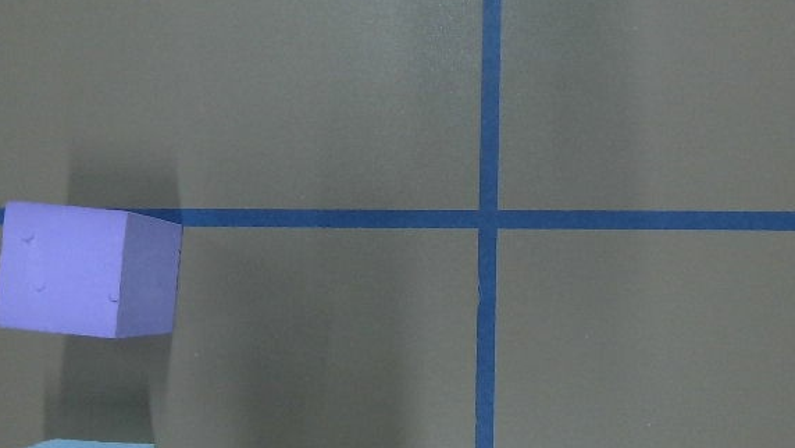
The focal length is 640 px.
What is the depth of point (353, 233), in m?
0.354
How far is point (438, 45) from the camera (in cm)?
35.5
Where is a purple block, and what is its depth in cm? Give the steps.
Location: (85, 272)
Edge pixels: (82, 334), (94, 209)
Size in pixels = sqrt((94 - 82)^2 + (334 - 209)^2) = 126 px
Physical size ≈ 5.9 cm
Distance from the camera = focal length * physical size / size in pixels = 640 * 5.9 / 126 = 30.0 cm
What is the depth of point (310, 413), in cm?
35.1
